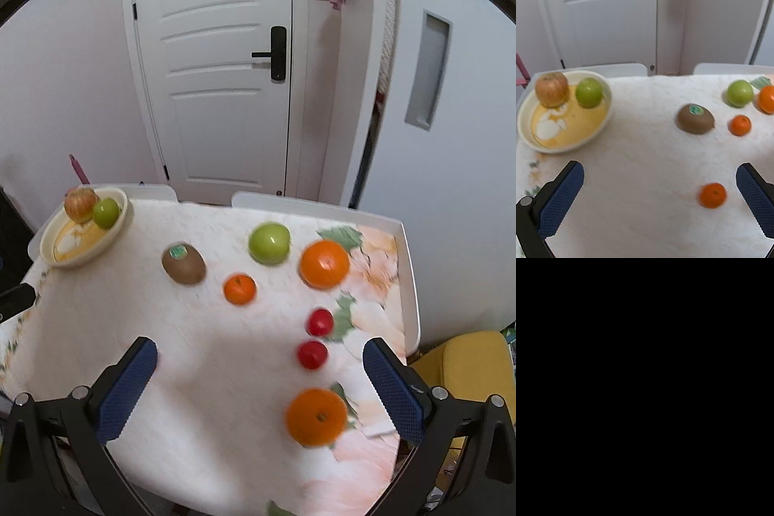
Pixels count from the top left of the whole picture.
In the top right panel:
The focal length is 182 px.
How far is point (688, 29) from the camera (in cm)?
106.3
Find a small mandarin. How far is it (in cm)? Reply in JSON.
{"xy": [739, 125], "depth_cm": 28.7}
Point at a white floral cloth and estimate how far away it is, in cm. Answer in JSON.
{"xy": [639, 166], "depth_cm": 25.9}
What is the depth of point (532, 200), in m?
0.06
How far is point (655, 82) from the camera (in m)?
0.38
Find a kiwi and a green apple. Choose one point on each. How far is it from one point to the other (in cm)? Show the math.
Kiwi: pixel (695, 118), depth ≈ 28.3 cm
Green apple: pixel (589, 92), depth ≈ 29.8 cm
Difference across the image ≈ 18.4 cm
Depth difference = 29.8 − 28.3 = 1.5 cm
Total distance = √(difference across the image² + depth difference²) = √(18.4² + 1.5²) = 18.5 cm
